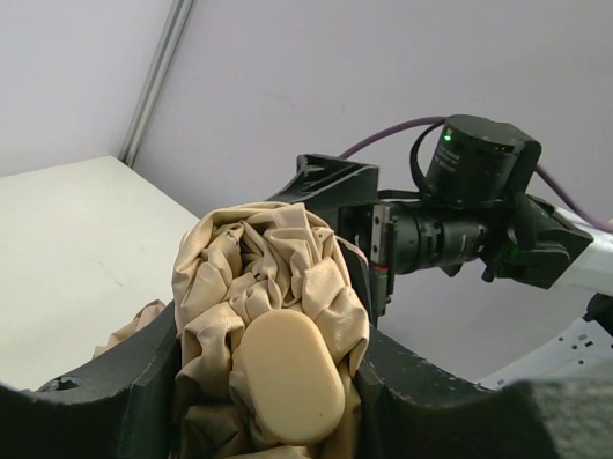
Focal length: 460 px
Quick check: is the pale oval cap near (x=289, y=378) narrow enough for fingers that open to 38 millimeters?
Yes.
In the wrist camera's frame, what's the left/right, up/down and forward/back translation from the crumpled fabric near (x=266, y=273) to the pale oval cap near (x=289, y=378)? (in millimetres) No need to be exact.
right 4 / down 18 / back 17
